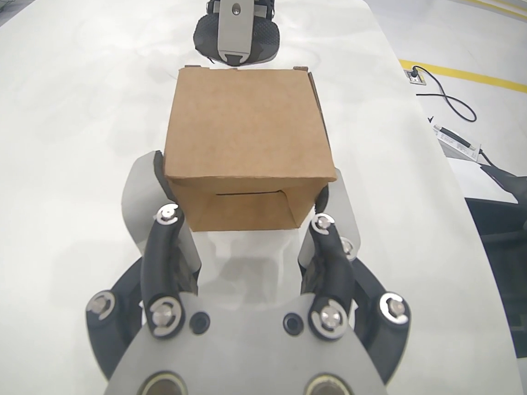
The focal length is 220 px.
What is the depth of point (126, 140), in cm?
20.0
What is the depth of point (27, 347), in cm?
11.4
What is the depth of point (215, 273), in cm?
14.8
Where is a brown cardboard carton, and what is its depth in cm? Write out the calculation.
Location: (248, 152)
Endpoints: (165, 148), (329, 148)
Apparent span = 329 - 165 = 164 px
Real span ~ 7.8 cm
Depth = focal length * real span / apparent span = 220 * 7.8 / 164 = 10.5 cm
